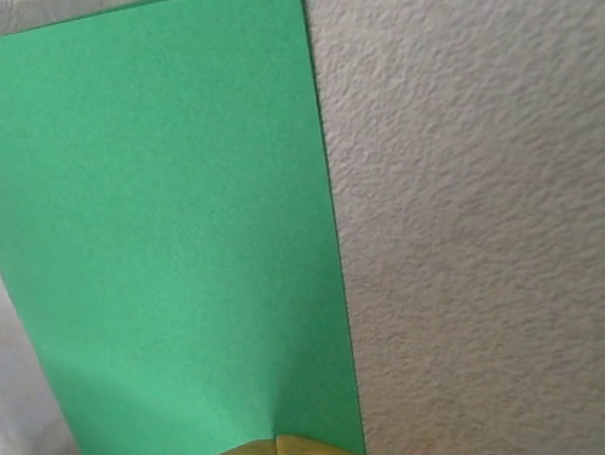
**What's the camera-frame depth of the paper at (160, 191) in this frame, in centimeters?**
8.2cm

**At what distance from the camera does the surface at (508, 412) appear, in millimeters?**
60mm

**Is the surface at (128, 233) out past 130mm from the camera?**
no

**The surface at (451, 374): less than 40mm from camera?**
no

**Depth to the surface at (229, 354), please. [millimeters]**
88mm

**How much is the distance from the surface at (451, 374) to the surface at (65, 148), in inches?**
2.8in

